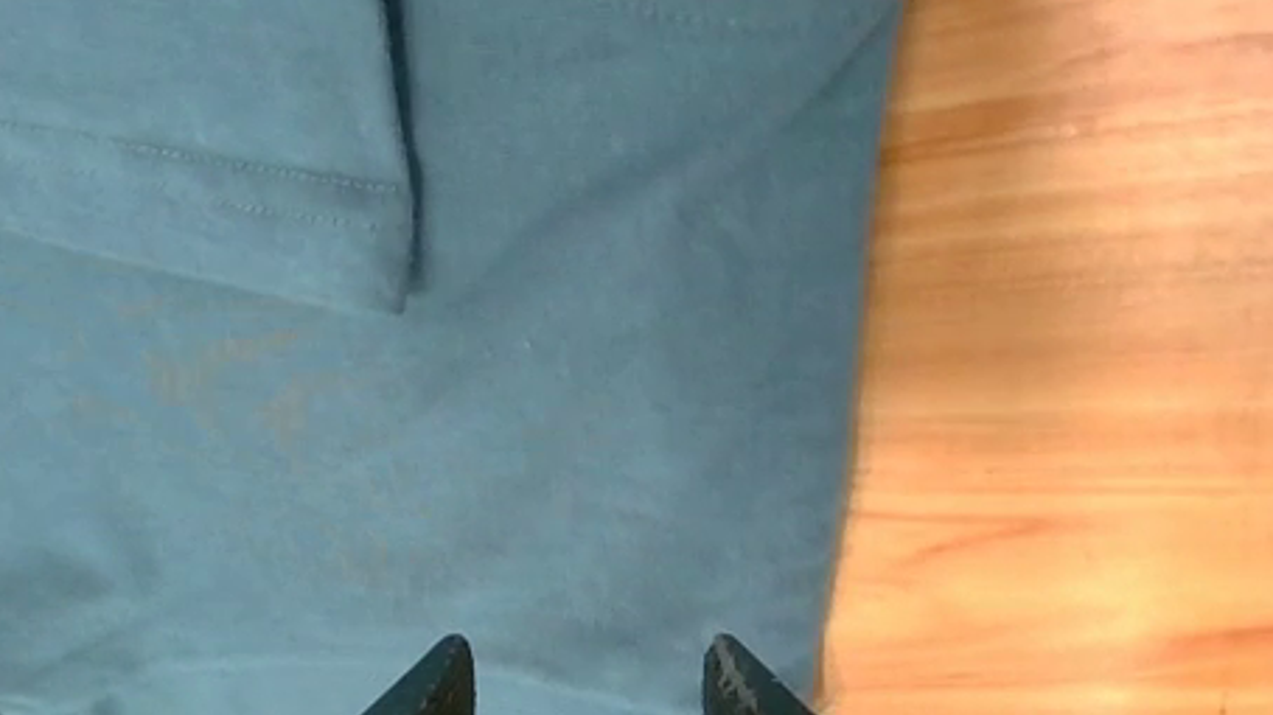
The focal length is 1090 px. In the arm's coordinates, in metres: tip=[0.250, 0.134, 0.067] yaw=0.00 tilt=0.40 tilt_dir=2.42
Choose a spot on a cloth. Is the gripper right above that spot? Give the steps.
Cloth: at (96, 464)
Going straight down, the gripper lands at: (682, 470)
Gap right in the image ≈ -0.129 m
Gap up in the image ≈ -0.022 m
Image right, in the arm's axes = (cos(yaw), sin(yaw)) = (cos(0.00), sin(0.00)) = (1.000, 0.000)
Image up, in the arm's axes = (-sin(yaw), cos(yaw)) = (0.000, 1.000)
Move = gap right · image right + gap up · image up = -0.129 · (1.000, 0.000) + (-0.022) · (0.000, 1.000) = (-0.129, -0.022) m
New position = tip + move = (0.250, 0.134) + (-0.129, -0.022) = (0.121, 0.112) m
Distance to move = √((-0.129)² + (-0.022)²) = 0.131 m
Lined up (within 0.02 m)? 0.131 ≥ 0.02, so no
